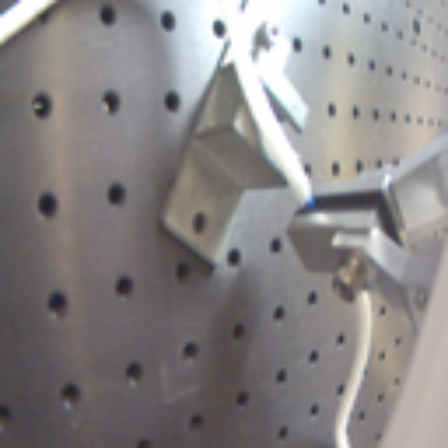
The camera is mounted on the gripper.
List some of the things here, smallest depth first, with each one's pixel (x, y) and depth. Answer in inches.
white cable: [281, 155]; 4.8 in
metal angle bracket: [222, 159]; 5.5 in

